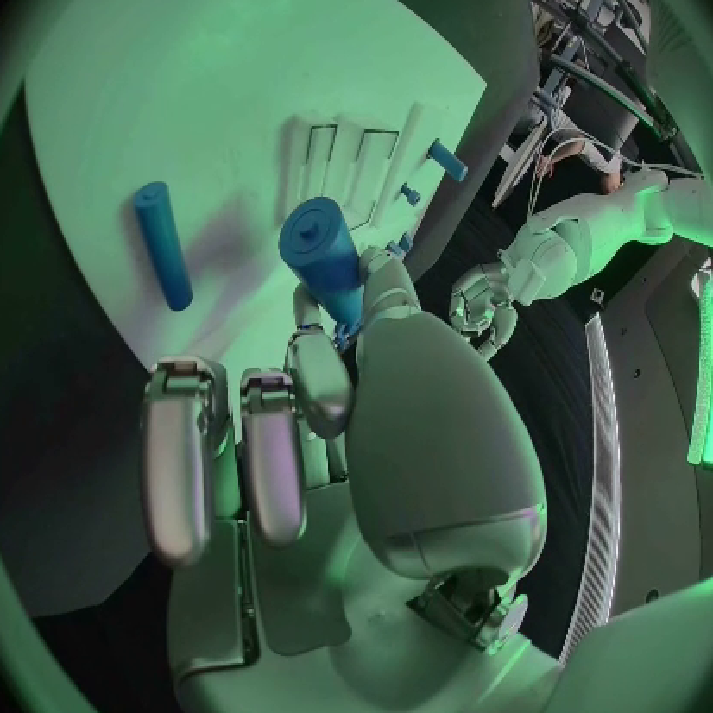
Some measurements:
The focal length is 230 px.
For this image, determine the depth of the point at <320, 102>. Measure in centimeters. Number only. 9.5
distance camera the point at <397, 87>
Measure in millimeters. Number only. 119
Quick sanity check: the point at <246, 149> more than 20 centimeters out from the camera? nope
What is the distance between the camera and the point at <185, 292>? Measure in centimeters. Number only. 9.2
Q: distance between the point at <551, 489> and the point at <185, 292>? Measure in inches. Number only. 67.4
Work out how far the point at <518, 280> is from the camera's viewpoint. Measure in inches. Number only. 11.0
